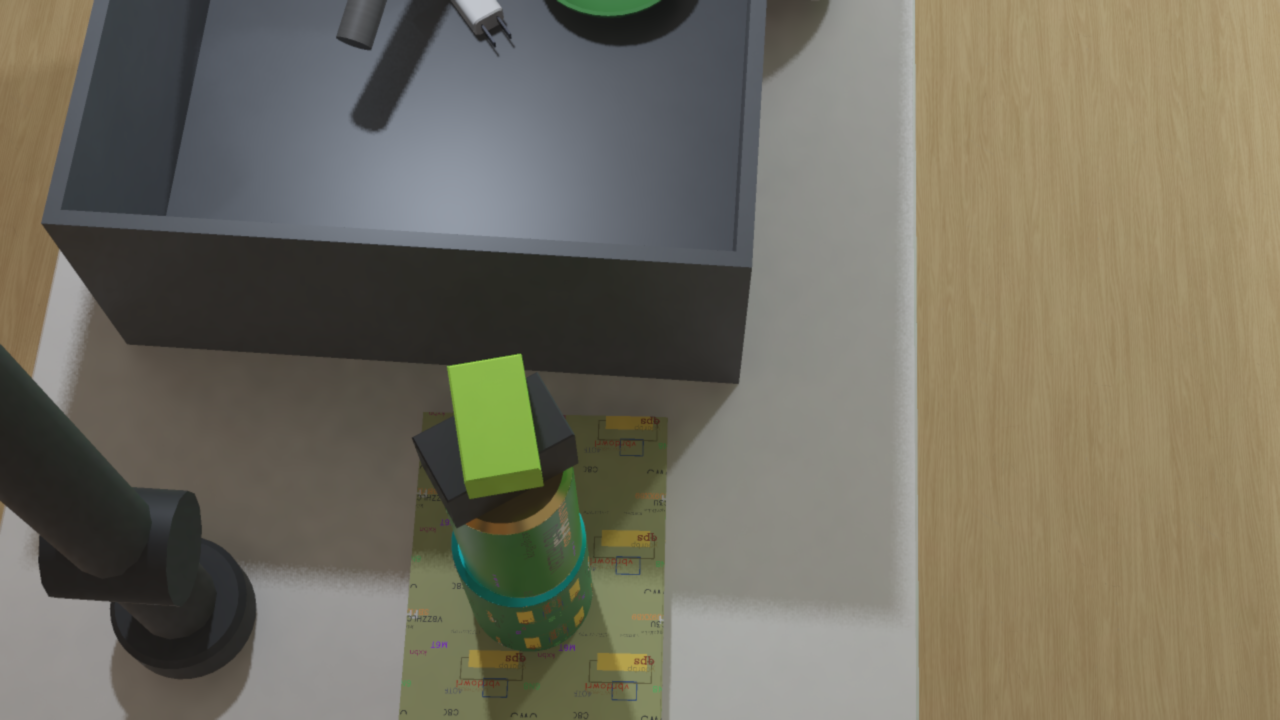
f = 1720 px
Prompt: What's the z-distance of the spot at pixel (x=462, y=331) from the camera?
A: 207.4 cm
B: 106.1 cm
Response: B

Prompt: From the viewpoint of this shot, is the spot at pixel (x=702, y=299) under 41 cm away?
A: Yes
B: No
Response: B

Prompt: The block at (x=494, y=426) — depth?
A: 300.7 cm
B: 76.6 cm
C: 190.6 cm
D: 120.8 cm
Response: B

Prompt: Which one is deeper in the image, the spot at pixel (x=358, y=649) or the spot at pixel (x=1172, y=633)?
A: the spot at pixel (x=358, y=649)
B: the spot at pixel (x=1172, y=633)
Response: B

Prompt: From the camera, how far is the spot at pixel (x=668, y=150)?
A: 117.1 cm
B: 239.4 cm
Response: A

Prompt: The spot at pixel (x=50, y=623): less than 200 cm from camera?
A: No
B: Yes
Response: B

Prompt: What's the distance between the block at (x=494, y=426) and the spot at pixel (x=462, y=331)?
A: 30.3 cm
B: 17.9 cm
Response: A

